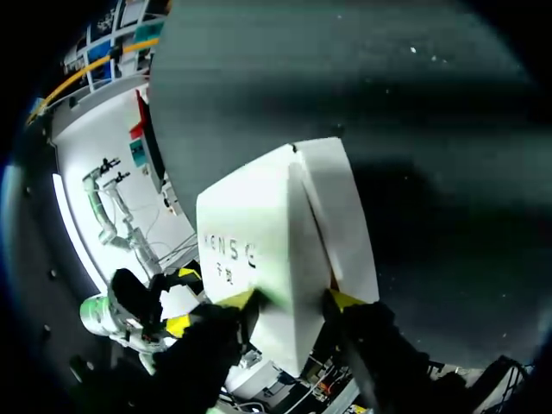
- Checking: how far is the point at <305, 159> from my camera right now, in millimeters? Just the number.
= 87
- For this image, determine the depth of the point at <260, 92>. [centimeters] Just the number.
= 11.8
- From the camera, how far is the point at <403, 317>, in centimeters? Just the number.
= 12.8
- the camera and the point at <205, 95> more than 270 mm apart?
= No.
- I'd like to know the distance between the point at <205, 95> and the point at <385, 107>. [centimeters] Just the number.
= 20.8
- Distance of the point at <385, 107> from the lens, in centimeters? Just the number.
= 7.0
